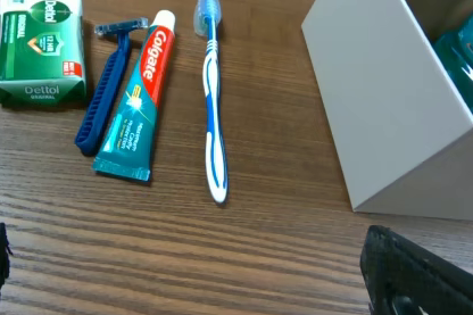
If you had to point to where the toothpaste tube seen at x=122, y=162 isn't, would you point right or left of centre?
A. left
B. right
=> B
If you pull the toothpaste tube toward the centre of the photo, on which side of it are you, right or left?
A. right
B. left
=> A
